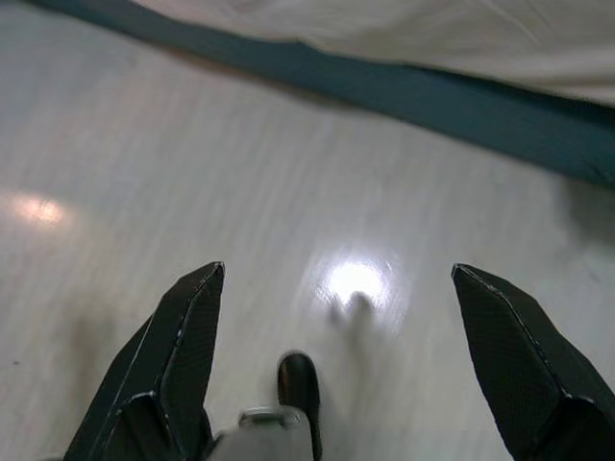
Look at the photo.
What's the camera-distance offset of the spot at pixel [51, 129] beyond the spot at pixel [152, 374]? 76.8 cm more distance.
What's the camera-distance offset of the spot at pixel [69, 115] beyond the spot at pixel [273, 272]? 16.0 cm more distance.
Q: distance between the spot at pixel [273, 272] and the spot at pixel [51, 129]? About 59.3 cm, straight-line.
In the actual world, the spot at pixel [69, 115] is how far from the spot at pixel [505, 223]? The distance is about 89.9 cm.
